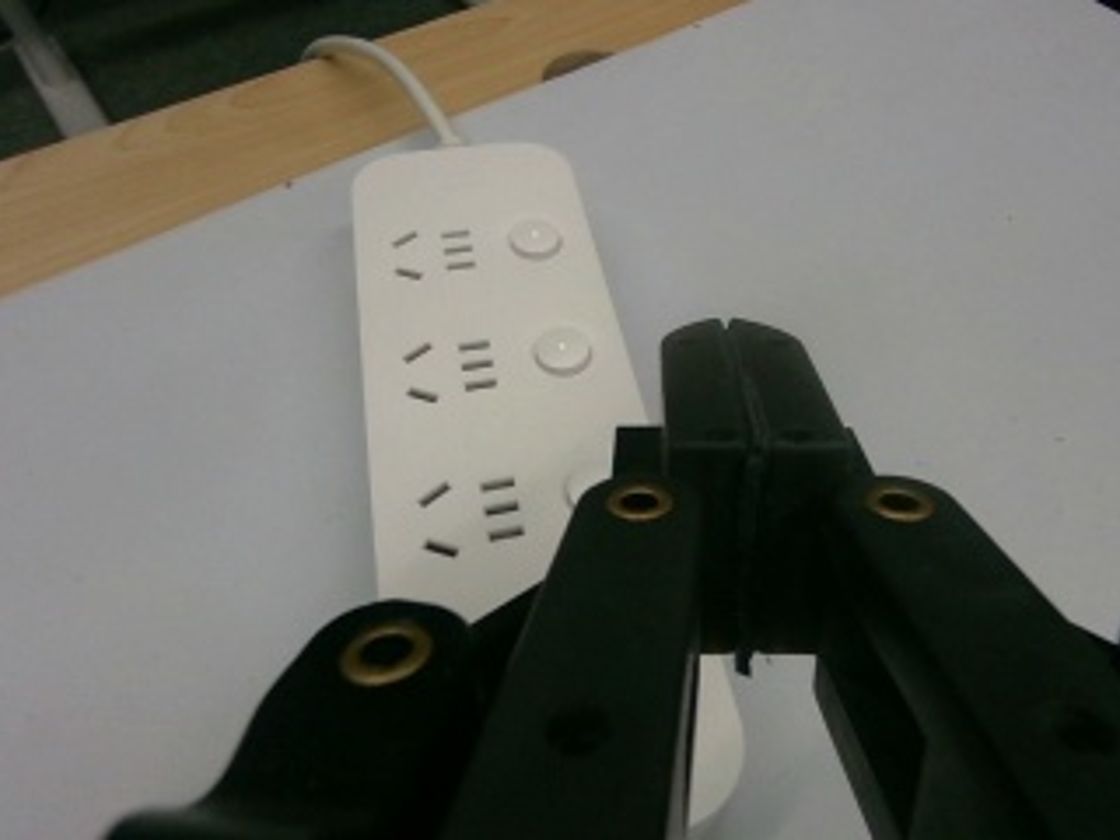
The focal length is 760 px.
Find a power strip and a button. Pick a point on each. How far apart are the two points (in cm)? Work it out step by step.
Power strip: at (502, 386), depth ≈ 19.0 cm
Button: at (561, 348), depth ≈ 19.8 cm
Difference in the image plane ≈ 1.7 cm
Depth difference = 19.8 − 19.0 = 0.8 cm
Straight-line distance = √(difference in the image plane² + depth difference²) = √(1.7² + 0.8²) = 1.9 cm
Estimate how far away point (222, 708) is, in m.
0.173
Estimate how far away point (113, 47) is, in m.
1.479
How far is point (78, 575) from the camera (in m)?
0.188
